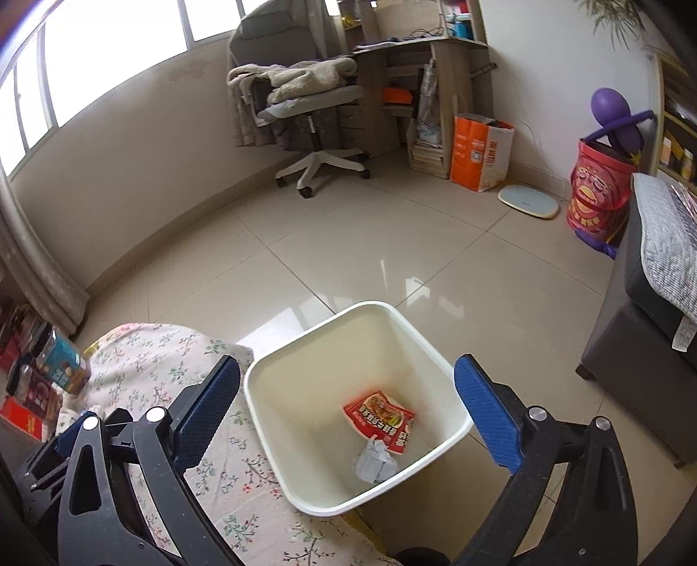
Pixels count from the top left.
Looking through the camera, pixel 346,65 is about 1.010 m away.
Going straight from pixel 220,275 to pixel 333,267 covers 0.479 m.
For pixel 220,275 versus pixel 406,78, the deeper object is pixel 406,78.
The distance between the lens and pixel 333,267 is 0.873 m.
The camera sees pixel 454,179 at a depth of 1.151 m.
By my estimate, pixel 489,330 is 0.589 m from the camera.
The distance between the lens and pixel 294,210 is 1.241 m.
